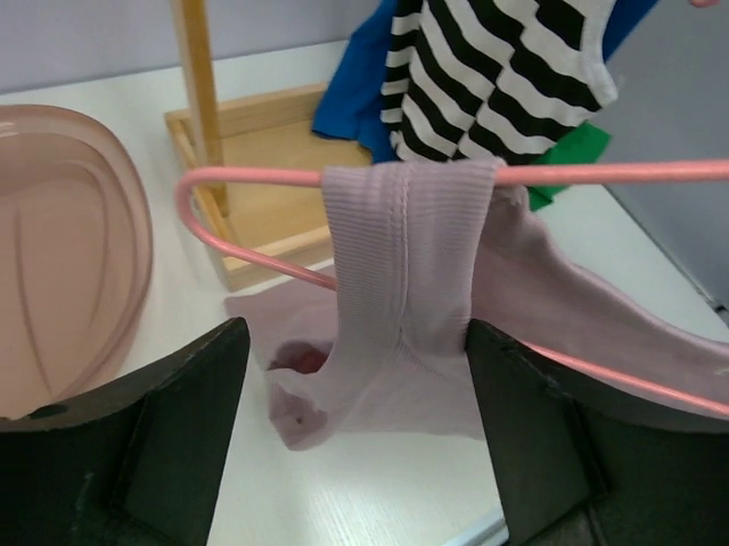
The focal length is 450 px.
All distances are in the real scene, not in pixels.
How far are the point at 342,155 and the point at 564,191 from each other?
336mm

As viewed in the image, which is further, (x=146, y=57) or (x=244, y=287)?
(x=146, y=57)

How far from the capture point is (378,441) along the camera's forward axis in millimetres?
436

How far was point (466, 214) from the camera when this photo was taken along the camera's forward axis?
114mm

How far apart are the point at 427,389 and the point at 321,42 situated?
2.352 ft

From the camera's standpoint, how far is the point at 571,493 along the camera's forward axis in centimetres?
8.1

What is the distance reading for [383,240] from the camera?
0.120 m

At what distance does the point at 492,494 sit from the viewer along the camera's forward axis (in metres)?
0.432

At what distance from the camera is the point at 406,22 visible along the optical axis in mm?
517

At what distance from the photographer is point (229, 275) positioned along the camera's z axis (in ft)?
1.490

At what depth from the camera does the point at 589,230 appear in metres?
0.634

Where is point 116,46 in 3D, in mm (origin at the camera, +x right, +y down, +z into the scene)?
(-333, -309, 586)

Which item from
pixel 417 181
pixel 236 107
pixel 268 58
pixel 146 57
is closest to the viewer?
pixel 417 181

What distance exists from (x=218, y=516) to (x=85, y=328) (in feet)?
0.721

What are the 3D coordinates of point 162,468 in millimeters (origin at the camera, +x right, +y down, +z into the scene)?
(-41, 39, 89)

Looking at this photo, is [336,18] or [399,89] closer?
[399,89]

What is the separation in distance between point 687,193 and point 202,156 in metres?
0.667

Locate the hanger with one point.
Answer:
(256, 174)
